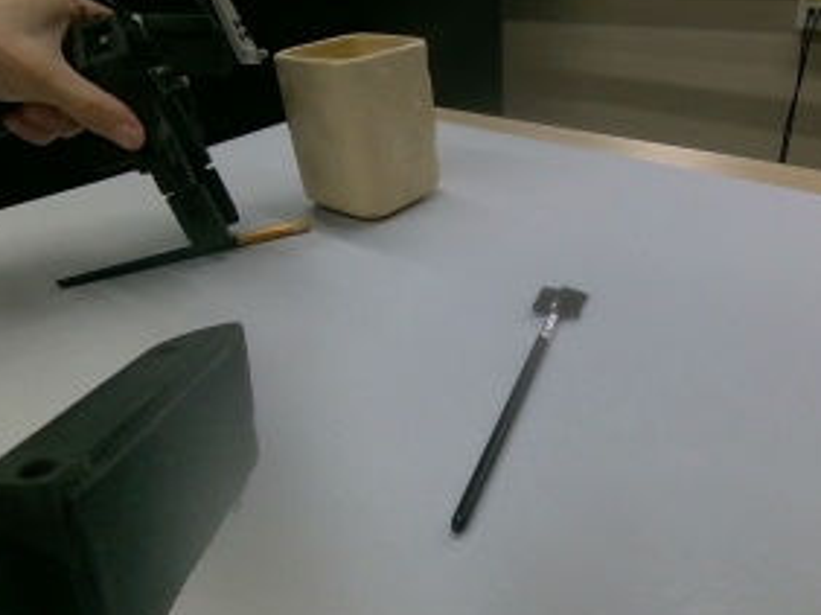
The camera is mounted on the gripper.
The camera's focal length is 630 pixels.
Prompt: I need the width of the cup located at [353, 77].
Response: Just about 9.9 cm.

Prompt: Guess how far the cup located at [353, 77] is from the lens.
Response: About 39.0 cm.

